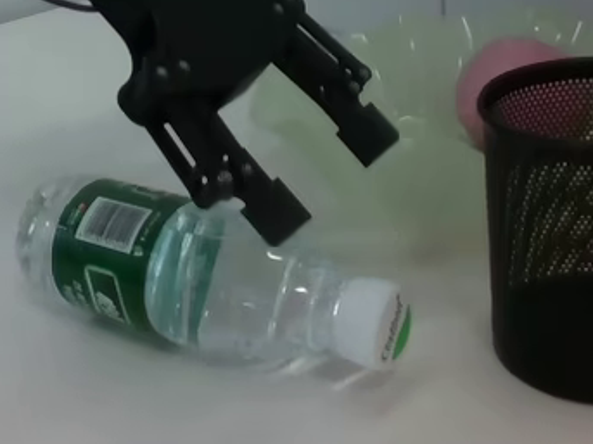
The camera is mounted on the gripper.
the white cap at (372, 322), width
Options: 1.2 inches | 0.6 inches
1.2 inches
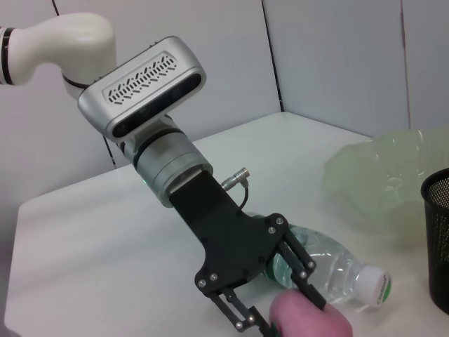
the bottle cap at (373, 282), width
1.2 inches
